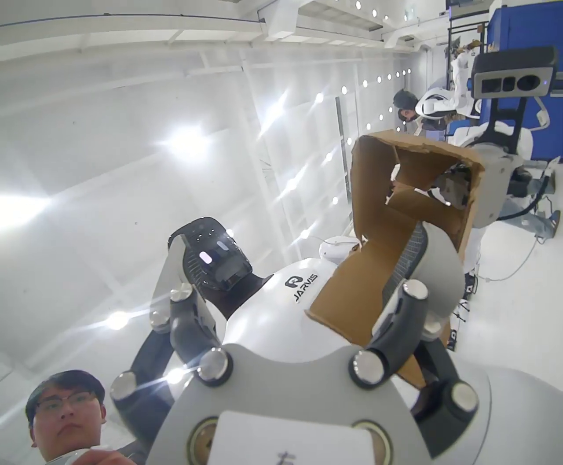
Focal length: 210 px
Determine whether the spot at pixel (105, 125) is located at a distance greater than 4.5 meters from the camera. No.
From the camera's point of view, is the spot at pixel (157, 158) or the spot at pixel (308, 73) farther away? Reply in plain English. Looks like the spot at pixel (308, 73).
Is the spot at pixel (94, 275) less than 6 meters away from where the picture was taken? Yes.
Give the depth of the spot at pixel (113, 67) relative to the camera. Reply in plain English. Somewhere near 2.76 meters.
Which is closer to the camera if you compare the spot at pixel (151, 244) and the spot at pixel (303, 305)? Reply in plain English. The spot at pixel (303, 305), I think.
How distant is the spot at pixel (303, 305) from the spot at pixel (157, 158)? Reply in plain English. My estimate is 3.85 meters.
